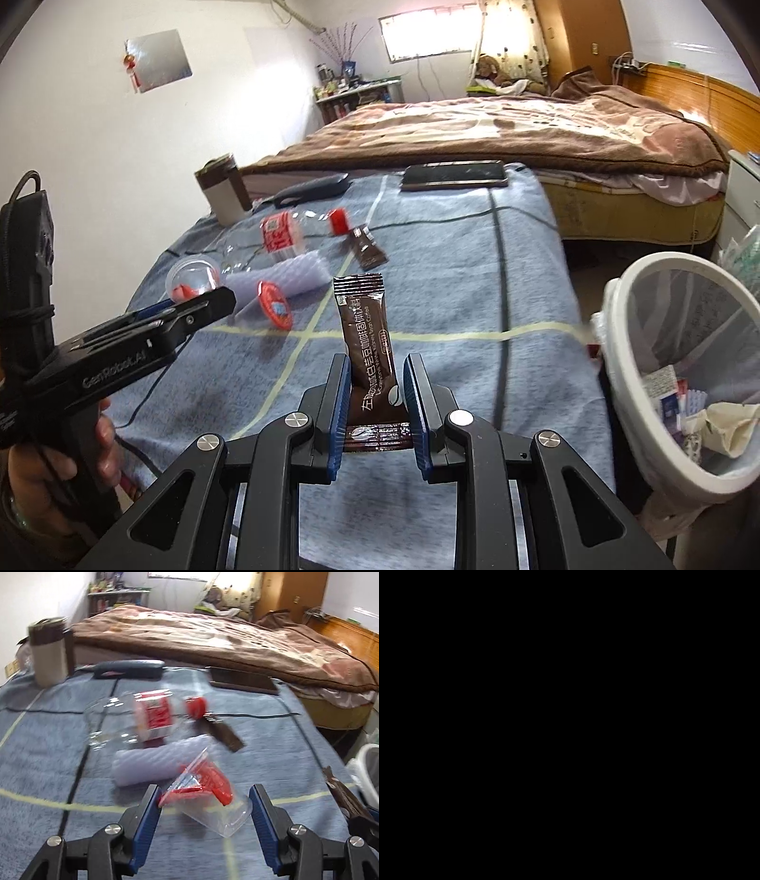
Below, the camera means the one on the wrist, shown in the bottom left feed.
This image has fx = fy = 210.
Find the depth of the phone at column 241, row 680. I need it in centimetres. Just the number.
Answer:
43.4
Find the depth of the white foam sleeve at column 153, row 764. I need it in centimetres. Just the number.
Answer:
19.6
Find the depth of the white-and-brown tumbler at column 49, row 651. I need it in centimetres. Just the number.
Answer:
30.9
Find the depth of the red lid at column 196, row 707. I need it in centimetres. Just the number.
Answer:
28.0
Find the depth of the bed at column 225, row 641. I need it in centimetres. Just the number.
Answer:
102.1
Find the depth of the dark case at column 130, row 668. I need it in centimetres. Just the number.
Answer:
39.3
